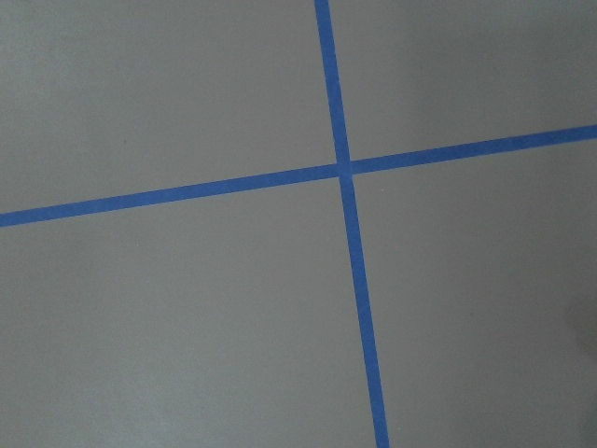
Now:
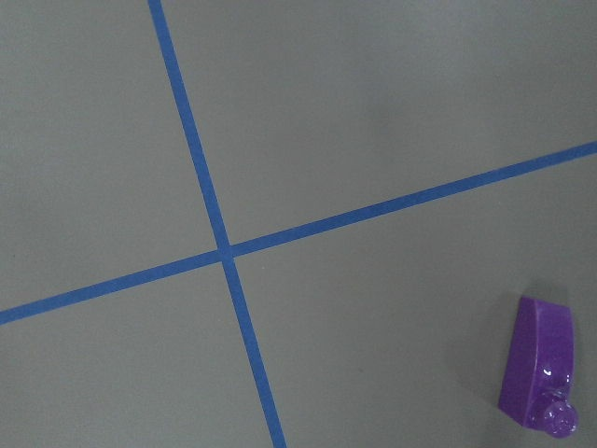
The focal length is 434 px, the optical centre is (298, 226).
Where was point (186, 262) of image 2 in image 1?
[301, 173]
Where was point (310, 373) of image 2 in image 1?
[415, 309]
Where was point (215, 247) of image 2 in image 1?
[334, 161]
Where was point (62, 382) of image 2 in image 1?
[162, 278]
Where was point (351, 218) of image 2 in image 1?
[489, 148]
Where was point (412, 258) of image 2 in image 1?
[551, 202]
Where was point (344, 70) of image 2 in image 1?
out of view
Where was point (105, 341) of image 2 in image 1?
[209, 243]
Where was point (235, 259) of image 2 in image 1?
[354, 177]
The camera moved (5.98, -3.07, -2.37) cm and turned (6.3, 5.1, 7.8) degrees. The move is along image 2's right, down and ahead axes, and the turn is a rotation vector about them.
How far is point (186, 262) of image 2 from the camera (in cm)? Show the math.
Match in image 1: (301, 173)
Lens distortion: small
With the camera's turn undone = (301, 173) rotated by (-6.3, -5.1, -7.8) degrees = (259, 223)
Parallax in x = 259 − 186 = 73 px
Pixels from centre = 259 − 298 = -39 px
Depth = (focal length × move right − pixels from centre × move ahead) ÷ parallax = (434 × 5.98 − (-39) × (-2.37)) ÷ 73 = (2595.32 − 92.43) ÷ 73 = 2502.89 ÷ 73 = 34.3 cm
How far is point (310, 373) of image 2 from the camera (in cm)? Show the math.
Match in image 1: (415, 309)
Lens distortion: small
With the camera's turn undone = (415, 309) rotated by (-6.3, -5.1, -7.8) degrees = (390, 343)
Parallax in x = 390 − 310 = 80 px
Pixels from centre = 390 − 298 = 92 px
Depth = (focal length × move right − pixels from centre × move ahead) ÷ parallax = (434 × 5.98 − 92 × (-2.37)) ÷ 80 = (2595.32 − (-218.04)) ÷ 80 = 2813.36 ÷ 80 = 35.2 cm
